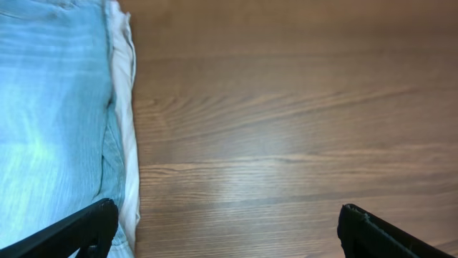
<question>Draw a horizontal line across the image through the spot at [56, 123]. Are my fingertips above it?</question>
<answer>No.</answer>
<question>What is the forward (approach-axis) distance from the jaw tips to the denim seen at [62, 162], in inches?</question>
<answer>About 8.7 in.</answer>
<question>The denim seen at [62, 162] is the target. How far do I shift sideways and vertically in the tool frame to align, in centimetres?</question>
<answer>25.5 cm to the left, 12.7 cm down.</answer>
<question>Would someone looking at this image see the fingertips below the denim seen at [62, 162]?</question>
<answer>Yes.</answer>
